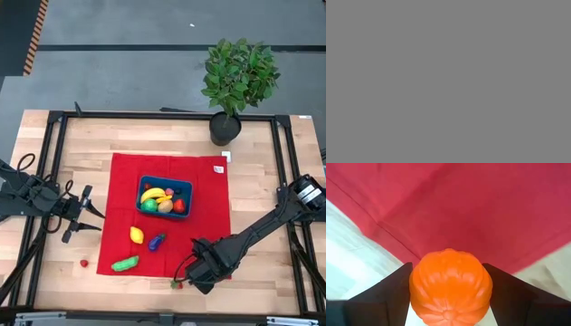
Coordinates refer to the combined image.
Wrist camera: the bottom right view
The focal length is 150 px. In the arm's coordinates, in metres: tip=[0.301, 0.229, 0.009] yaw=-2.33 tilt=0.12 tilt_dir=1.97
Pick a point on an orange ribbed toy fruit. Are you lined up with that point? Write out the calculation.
Orange ribbed toy fruit: at (450, 285)
Where the gripper would land: (451, 268)
Gap right in the picture ≈ -0.002 m
Gap up in the picture ≈ 0.009 m, after correcting for the viewing angle (in raw pixels, the point is below the landing spot)
Picture right, in the arm's axes = (cos(yaw), sin(yaw)) = (cos(-2.33), sin(-2.33)) = (-0.688, -0.725)
Picture up, in the arm's axes = (-sin(yaw), cos(yaw)) = (0.725, -0.688)
Move = gap right × picture right + gap up × picture up = -0.002 × (-0.688, -0.725) + 0.009 × (0.725, -0.688) = (0.008, -0.005) m
Target = tip + move = (0.301, 0.229) + (0.008, -0.005) = (0.309, 0.224) m
Length of the move = √(0.008² + (-0.005)²) = 0.009 m
Lined up (within 0.02 m)? 0.009 < 0.02, so yes
